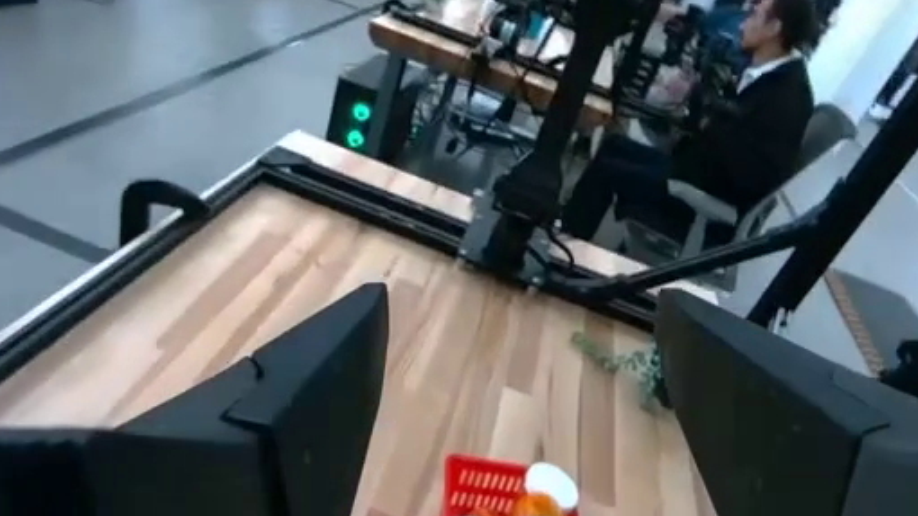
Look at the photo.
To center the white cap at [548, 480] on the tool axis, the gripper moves 47 millimeters to the right and 311 millimeters down.
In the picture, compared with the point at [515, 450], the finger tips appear higher.
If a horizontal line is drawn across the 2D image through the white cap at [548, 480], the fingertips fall above it.
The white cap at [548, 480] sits 420 millimeters from the gripper's fingertips.
